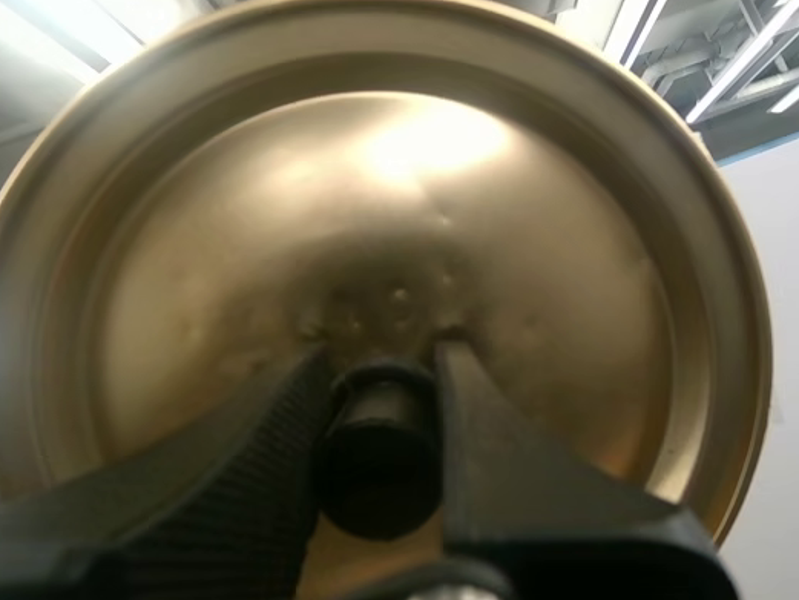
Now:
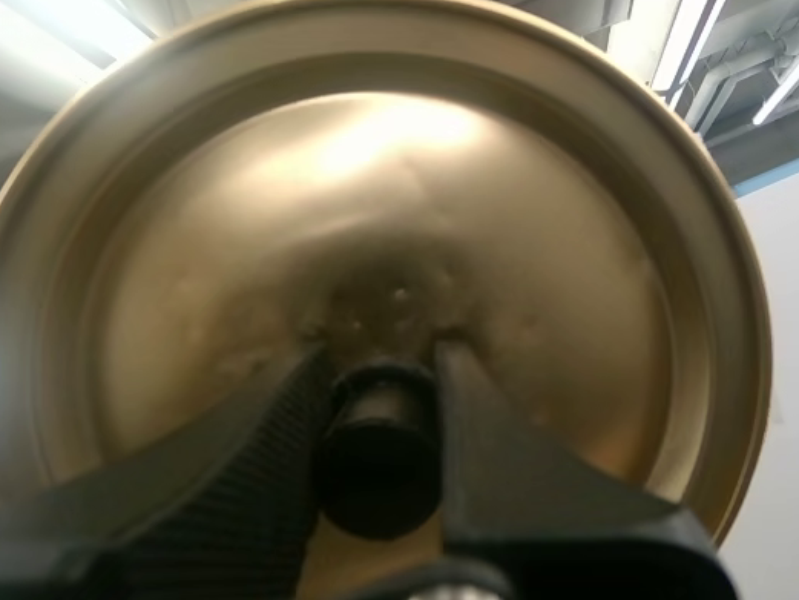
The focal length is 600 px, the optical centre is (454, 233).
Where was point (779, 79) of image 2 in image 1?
[713, 80]
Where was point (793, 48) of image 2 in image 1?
[727, 51]
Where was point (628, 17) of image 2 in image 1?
[574, 6]
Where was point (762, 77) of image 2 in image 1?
[697, 77]
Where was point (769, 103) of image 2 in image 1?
[701, 103]
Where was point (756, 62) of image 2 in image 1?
[692, 62]
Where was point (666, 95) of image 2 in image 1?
hidden
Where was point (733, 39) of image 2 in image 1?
[673, 37]
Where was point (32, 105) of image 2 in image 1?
out of view
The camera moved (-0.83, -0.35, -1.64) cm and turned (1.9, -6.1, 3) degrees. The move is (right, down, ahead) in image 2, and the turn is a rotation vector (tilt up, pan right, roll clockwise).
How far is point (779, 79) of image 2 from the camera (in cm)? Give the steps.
In image 1: (713, 80)
Lens distortion: small
With the camera's turn undone = (713, 80) rotated by (-1.9, 6.1, -3) degrees = (782, 78)
Parallax in x = 782 − 779 = 3 px, too small to triangulate
Depth by eye ≈ 452.0 cm
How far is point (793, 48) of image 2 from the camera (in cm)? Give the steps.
In image 1: (727, 51)
Lens distortion: small
With the camera's turn undone = (727, 51) rotated by (-1.9, 6.1, -3) degrees = (795, 47)
Parallax in x = 795 − 793 = 2 px, too small to triangulate
Depth by eye ≈ 430.9 cm
